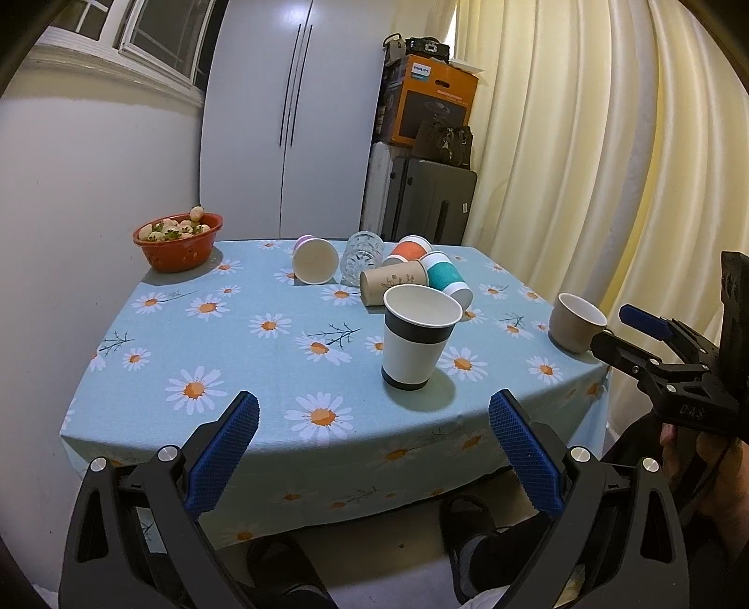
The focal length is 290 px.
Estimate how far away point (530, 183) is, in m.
1.048
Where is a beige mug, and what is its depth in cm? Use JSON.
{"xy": [576, 320], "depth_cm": 36.3}
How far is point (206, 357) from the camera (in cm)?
28.1
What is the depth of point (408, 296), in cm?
29.0
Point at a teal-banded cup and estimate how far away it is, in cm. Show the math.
Pixel: (443, 276)
Opposite edges: (426, 253), (465, 310)
Apparent size = sqrt((465 - 426)**2 + (310 - 253)**2) = 69 px
Physical size ~ 11.0 cm
Depth = focal length * physical size / apparent size = 290 * 11.0 / 69 = 46.2 cm
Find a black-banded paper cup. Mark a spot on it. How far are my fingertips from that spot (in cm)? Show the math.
Where the fingertips would meet: pixel (374, 388), depth ~ 13.1 cm
Black-banded paper cup: pixel (412, 358), depth ~ 26.6 cm
Forward = object depth - fingertip depth = 26.6 - 13.1 = 13.5 cm
Right of the fingertips ~ 3.5 cm
Down from the fingertips ~ 0.7 cm
Distance = sqrt(forward**2 + right**2 + down**2) = sqrt(13.5**2 + 3.5**2 + 0.7**2) = 14.0 cm
